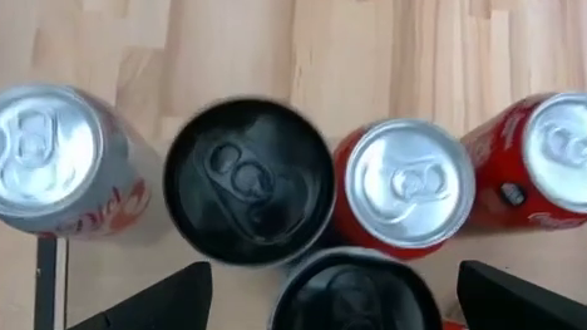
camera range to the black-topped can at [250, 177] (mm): 130
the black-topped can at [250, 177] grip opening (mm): 53
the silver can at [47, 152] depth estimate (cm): 16
